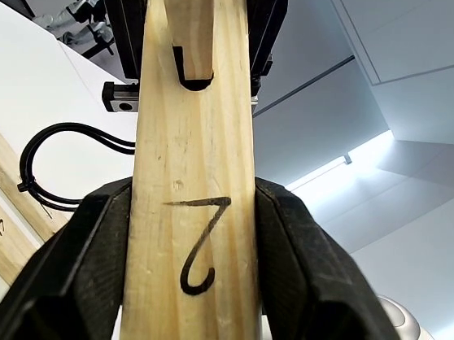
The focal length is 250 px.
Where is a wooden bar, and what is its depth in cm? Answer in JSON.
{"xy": [191, 276], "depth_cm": 7.3}
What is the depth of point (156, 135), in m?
0.086
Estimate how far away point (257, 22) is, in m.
0.099
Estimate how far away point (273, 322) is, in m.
0.066
